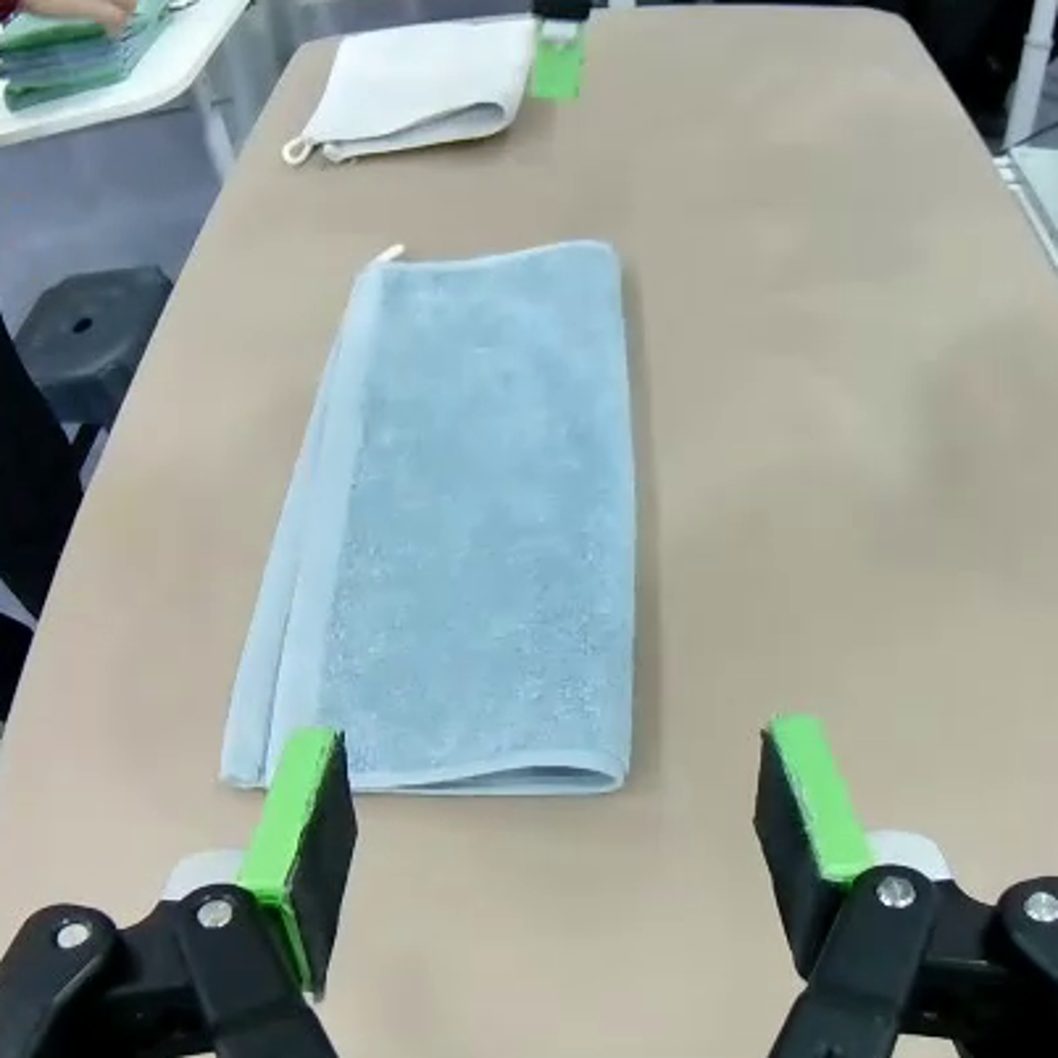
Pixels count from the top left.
**Question:** Would a 7 cm slot accommodate the light blue towel located at (469, 501) widthwise? Answer yes or no.
**Answer:** No

**Question:** How much is the distance from the light blue towel located at (469, 501) to the cream-white towel located at (414, 96)?
**Answer:** Best guess: 41.3 cm.

